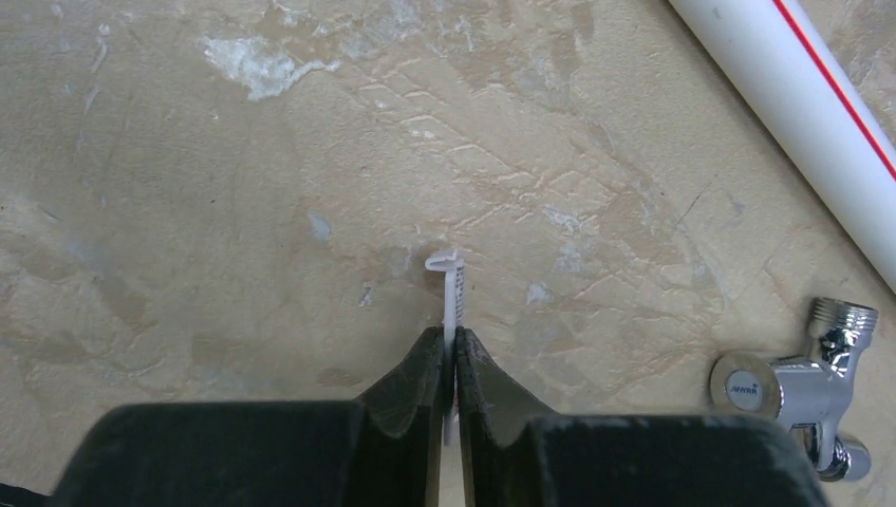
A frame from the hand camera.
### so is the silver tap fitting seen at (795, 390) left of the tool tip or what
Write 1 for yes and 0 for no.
0

